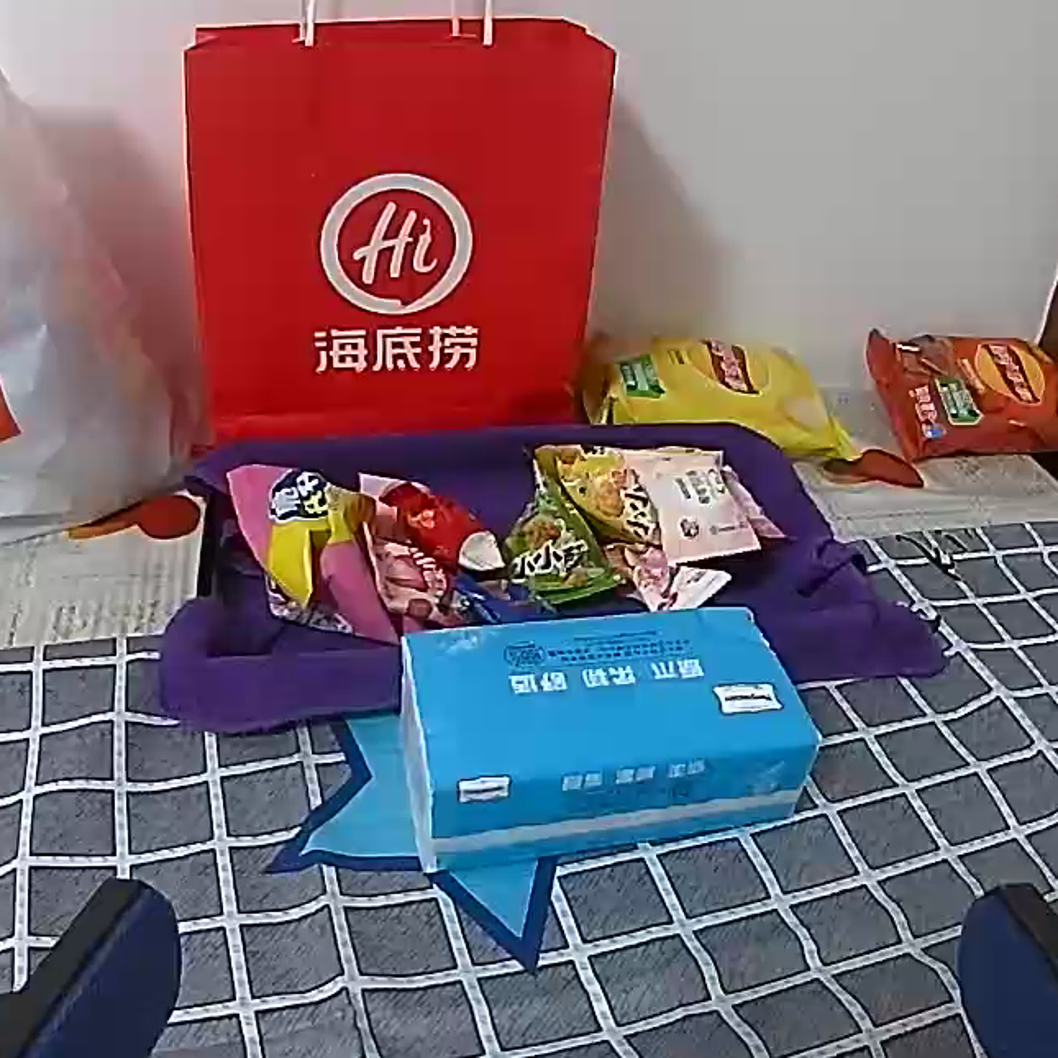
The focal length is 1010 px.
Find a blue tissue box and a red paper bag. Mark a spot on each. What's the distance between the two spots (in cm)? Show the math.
Blue tissue box: pixel (547, 734), depth ≈ 37.3 cm
Red paper bag: pixel (391, 186), depth ≈ 50.3 cm
Difference across the image ≈ 28.7 cm
Depth difference = 50.3 - 37.3 = 13.0 cm
Distance = √(difference across the image² + depth difference²) = √(28.7² + 13.0²) = 31.5 cm
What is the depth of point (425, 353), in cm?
57.2
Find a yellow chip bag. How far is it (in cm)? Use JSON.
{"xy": [683, 378], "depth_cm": 66.2}
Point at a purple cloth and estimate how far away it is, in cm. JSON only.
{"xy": [237, 666], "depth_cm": 41.4}
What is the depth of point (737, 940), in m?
0.372
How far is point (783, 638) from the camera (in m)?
0.476
